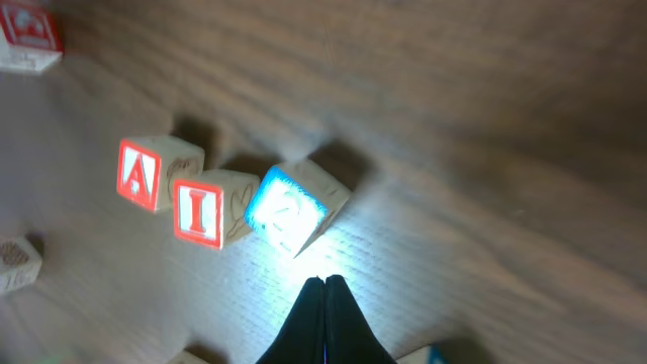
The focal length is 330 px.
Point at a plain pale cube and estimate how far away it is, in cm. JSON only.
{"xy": [21, 262], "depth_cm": 26.1}
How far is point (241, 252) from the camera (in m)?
0.186
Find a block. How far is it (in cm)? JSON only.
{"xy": [299, 198], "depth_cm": 13.0}
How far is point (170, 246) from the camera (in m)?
0.208
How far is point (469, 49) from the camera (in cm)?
12.5
